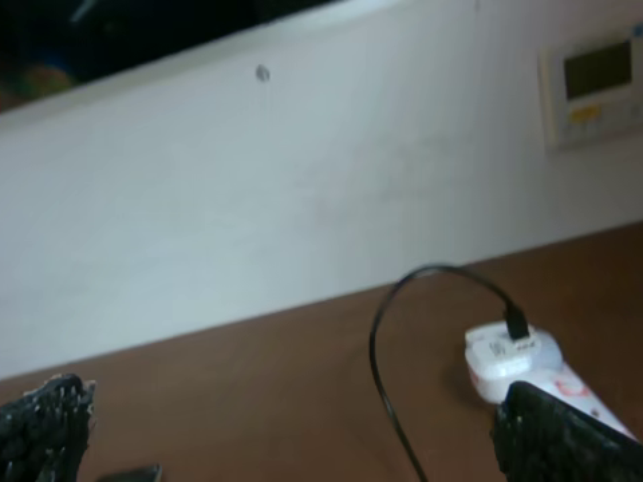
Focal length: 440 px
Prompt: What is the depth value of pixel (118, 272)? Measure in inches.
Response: 25.0 inches

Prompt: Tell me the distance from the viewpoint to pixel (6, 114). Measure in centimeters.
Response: 56.2 centimeters

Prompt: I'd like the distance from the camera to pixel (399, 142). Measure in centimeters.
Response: 58.8 centimeters

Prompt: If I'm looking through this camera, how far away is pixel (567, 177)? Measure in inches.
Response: 24.0 inches

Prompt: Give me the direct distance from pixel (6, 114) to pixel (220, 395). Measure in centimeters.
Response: 47.3 centimeters

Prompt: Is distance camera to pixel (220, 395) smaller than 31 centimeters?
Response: No

